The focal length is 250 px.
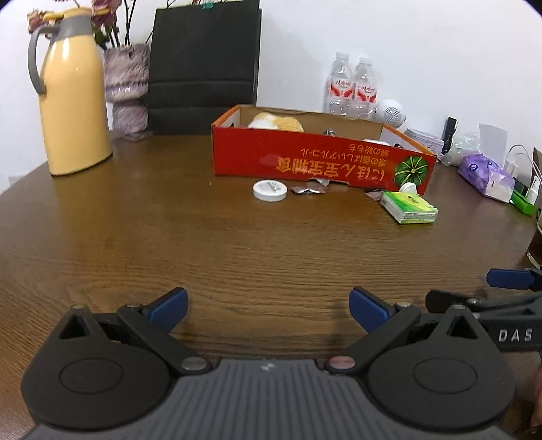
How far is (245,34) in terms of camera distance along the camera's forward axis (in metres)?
0.412

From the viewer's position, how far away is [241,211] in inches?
10.60

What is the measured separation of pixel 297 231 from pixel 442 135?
2.202 ft

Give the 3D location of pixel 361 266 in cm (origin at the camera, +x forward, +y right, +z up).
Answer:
(20.8, 8.0, -3.4)

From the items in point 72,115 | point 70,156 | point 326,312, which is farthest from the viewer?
point 70,156

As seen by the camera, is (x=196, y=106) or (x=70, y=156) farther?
(x=196, y=106)

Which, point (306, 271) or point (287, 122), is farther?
point (287, 122)

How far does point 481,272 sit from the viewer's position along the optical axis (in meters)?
0.206

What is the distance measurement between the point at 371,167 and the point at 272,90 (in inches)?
15.59

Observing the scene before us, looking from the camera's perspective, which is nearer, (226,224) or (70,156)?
(226,224)

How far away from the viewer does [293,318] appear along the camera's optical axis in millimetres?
162

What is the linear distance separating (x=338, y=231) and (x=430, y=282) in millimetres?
107

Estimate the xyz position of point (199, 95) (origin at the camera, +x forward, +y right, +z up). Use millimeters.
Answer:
(487, -154, 291)

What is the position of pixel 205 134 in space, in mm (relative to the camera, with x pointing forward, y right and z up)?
(532, -144, 209)

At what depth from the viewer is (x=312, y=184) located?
0.338 m

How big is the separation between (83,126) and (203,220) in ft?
1.017

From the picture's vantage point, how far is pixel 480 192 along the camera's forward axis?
0.414 m

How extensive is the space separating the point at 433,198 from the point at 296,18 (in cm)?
52.4

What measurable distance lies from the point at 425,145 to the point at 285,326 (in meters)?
0.630

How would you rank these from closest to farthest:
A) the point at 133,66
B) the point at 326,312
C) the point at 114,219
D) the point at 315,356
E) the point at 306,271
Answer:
the point at 315,356 < the point at 326,312 < the point at 306,271 < the point at 114,219 < the point at 133,66

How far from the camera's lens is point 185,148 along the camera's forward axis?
0.439 meters

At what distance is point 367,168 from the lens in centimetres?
32.4

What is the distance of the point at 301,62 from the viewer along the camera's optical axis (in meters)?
0.533
